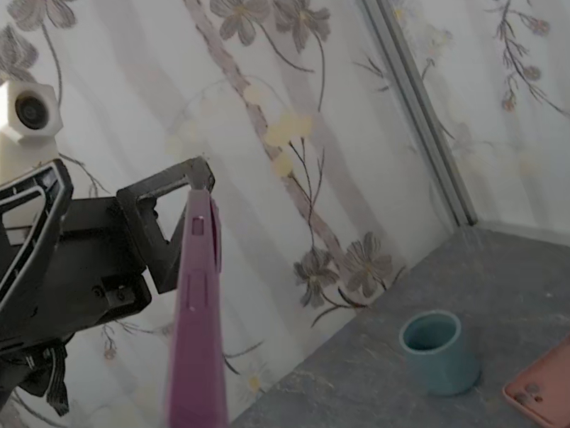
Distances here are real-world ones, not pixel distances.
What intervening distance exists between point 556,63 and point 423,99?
229mm

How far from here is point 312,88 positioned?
83.2cm

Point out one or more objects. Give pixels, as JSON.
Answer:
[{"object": "purple case", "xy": [195, 404]}]

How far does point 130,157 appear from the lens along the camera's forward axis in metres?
0.704

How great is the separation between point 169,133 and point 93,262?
1.617 feet

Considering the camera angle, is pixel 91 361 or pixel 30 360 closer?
pixel 30 360

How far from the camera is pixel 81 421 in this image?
0.719 meters

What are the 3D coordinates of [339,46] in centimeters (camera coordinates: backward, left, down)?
(-84.2, -8.3, -26.2)

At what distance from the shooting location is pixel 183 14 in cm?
71.3

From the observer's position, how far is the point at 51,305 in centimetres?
22.5

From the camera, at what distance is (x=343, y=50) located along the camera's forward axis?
0.846 m

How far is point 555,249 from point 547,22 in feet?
1.010

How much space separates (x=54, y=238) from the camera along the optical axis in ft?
0.609

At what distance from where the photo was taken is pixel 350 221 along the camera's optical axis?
2.963ft

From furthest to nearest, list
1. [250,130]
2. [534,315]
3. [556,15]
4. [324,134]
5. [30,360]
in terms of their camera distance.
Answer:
[324,134] → [250,130] → [534,315] → [556,15] → [30,360]

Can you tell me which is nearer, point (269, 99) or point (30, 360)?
point (30, 360)

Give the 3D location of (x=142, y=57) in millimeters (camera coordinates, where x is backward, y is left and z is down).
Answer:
(-693, 213, -219)

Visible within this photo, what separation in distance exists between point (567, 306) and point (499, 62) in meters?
0.326
